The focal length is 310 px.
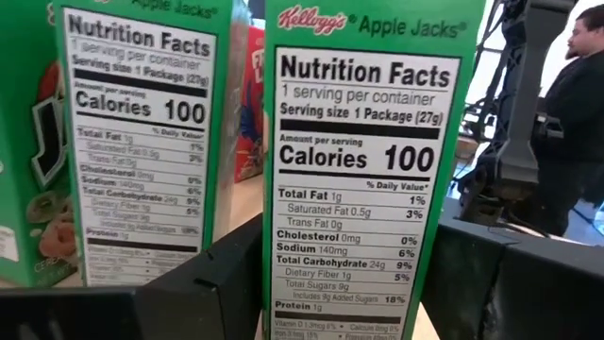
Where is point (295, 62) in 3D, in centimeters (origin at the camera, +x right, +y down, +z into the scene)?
(-0.2, -2.2, 6.0)

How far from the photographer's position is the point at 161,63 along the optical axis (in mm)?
81

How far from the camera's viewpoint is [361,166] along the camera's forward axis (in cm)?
6.7

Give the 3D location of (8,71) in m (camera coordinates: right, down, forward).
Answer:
(-0.094, -0.032, 0.095)

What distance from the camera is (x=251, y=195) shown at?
24.5 centimetres

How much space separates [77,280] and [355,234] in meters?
0.129

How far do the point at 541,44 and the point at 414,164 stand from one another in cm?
55.4

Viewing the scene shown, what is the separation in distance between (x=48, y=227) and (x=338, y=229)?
11.8 cm

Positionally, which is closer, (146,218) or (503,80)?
(146,218)

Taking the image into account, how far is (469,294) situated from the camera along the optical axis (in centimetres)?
6.6

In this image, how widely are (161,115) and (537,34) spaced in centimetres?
57.3

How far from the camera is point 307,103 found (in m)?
0.063

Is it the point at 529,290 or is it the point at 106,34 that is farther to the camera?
the point at 106,34

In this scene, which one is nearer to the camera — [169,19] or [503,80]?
[169,19]

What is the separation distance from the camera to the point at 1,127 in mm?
99

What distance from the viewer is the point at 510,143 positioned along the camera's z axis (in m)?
0.462

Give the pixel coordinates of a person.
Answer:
[576,86]

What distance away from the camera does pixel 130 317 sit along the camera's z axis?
0.036 m
